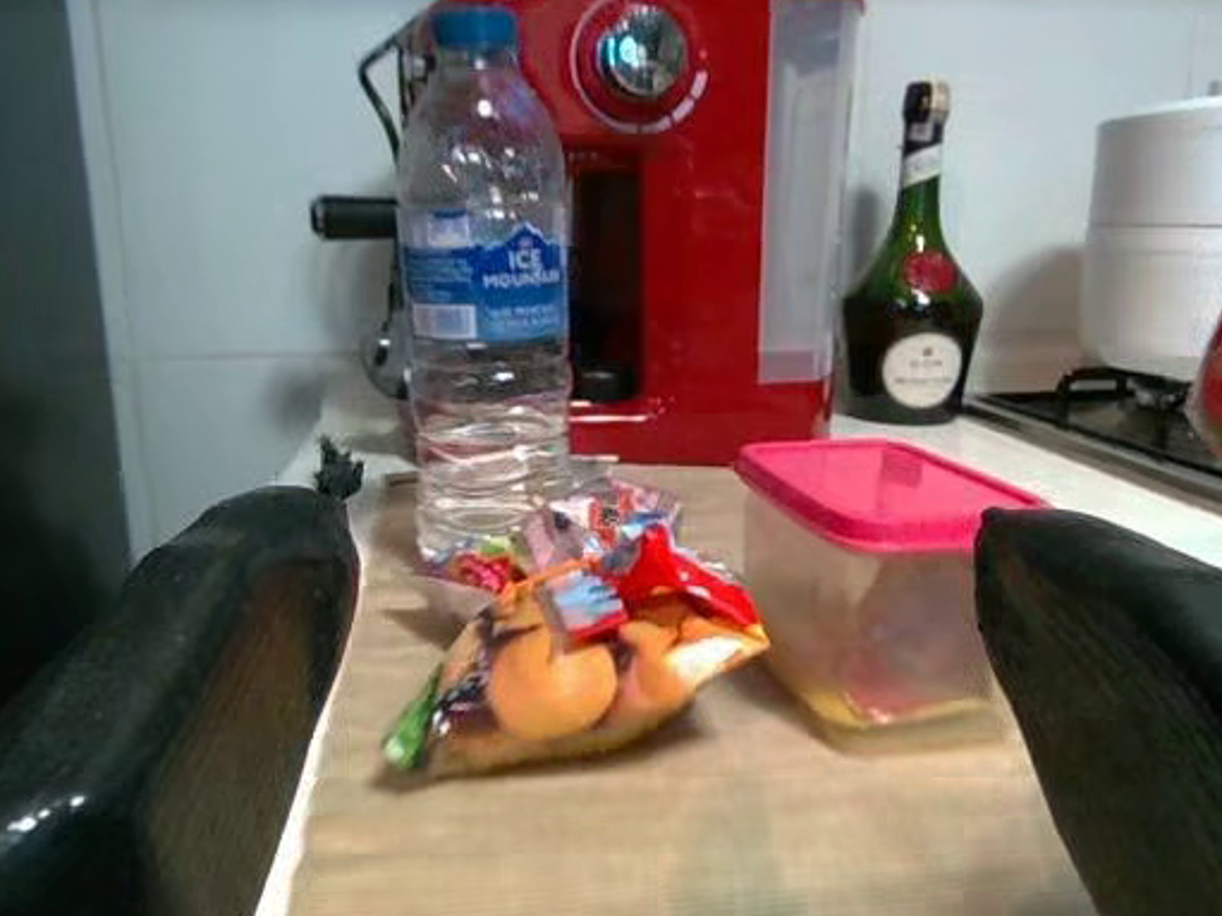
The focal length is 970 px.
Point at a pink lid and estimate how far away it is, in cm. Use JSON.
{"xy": [883, 491], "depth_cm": 27.2}
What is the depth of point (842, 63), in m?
0.537
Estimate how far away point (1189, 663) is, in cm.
6.7
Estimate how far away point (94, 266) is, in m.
0.642
